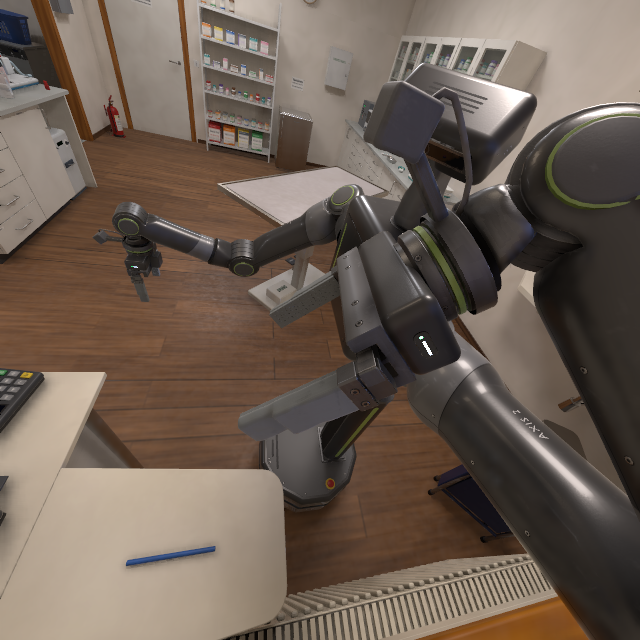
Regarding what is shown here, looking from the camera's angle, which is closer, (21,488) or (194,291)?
(21,488)

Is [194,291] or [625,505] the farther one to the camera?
[194,291]

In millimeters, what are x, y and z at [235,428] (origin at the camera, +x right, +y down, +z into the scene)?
(-519, 666, 1619)

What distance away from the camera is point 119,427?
1.484m

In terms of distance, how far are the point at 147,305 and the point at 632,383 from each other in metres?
2.503

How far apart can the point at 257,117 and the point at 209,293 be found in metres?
4.184

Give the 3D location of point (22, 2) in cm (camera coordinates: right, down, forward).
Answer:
(-396.7, -423.4, 351.5)

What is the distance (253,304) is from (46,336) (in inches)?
54.66

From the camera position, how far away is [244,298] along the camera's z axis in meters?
2.400

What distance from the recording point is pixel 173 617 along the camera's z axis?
20.57 inches

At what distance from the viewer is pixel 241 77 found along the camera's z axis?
4.344 metres

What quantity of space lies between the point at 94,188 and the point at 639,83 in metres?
4.799

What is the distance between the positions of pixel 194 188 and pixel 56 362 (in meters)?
2.879

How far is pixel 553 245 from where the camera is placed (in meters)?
0.130

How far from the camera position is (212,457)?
148.6 centimetres

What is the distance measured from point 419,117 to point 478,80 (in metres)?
0.358

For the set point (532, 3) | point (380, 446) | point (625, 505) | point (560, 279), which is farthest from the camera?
point (532, 3)

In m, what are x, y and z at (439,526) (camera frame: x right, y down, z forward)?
(0.682, 1.178, 1.504)

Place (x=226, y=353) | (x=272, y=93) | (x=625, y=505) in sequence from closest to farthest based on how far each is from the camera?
1. (x=625, y=505)
2. (x=226, y=353)
3. (x=272, y=93)

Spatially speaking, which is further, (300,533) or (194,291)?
(194,291)

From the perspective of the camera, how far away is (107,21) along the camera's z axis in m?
3.721

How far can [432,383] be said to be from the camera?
29.4 centimetres

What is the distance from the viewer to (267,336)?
7.090 feet
